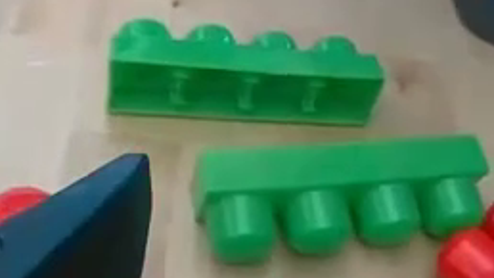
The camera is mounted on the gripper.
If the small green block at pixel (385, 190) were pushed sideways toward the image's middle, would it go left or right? left
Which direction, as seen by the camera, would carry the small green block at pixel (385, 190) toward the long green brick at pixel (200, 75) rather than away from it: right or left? left
